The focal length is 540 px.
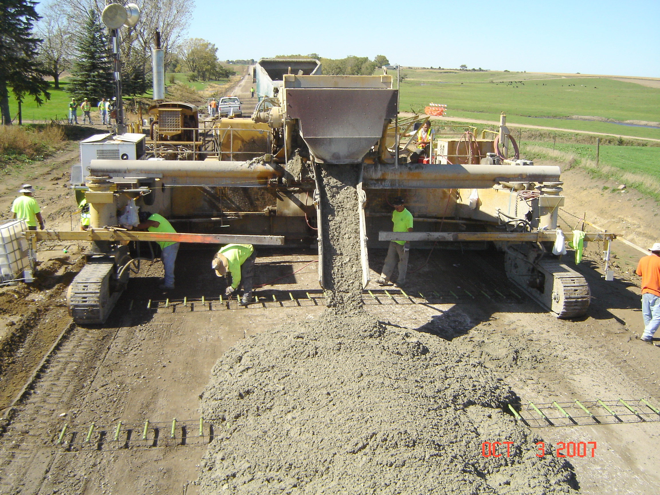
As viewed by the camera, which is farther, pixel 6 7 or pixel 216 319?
pixel 6 7

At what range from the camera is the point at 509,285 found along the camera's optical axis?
9617mm

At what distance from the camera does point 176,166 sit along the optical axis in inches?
328

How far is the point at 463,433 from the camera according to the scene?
191 inches

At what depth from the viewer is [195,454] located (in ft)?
16.4

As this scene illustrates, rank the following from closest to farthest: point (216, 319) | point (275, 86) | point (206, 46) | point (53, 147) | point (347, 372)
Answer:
point (347, 372) < point (216, 319) < point (275, 86) < point (53, 147) < point (206, 46)

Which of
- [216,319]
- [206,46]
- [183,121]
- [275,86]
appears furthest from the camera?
[206,46]

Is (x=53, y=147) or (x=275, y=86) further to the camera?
(x=53, y=147)

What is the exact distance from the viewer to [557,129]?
117 feet

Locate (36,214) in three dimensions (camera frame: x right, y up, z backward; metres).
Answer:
(-5.69, 0.63, -10.52)

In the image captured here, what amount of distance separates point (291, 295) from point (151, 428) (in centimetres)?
368

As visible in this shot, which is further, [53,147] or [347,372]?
[53,147]

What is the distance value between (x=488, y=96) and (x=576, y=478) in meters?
68.6

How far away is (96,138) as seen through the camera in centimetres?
1041

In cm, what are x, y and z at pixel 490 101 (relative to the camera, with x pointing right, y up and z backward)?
(1811, 1640, -6103)

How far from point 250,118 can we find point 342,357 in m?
8.63

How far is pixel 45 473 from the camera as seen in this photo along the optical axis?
4695 millimetres

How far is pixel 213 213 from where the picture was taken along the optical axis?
34.8 ft

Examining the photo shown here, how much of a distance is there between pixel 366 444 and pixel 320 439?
409 millimetres

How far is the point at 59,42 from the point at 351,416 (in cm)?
5371

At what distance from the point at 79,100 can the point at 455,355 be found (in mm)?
31515

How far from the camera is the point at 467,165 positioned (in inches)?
349

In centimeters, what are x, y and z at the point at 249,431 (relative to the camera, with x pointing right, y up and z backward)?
(-73, -169, -496)
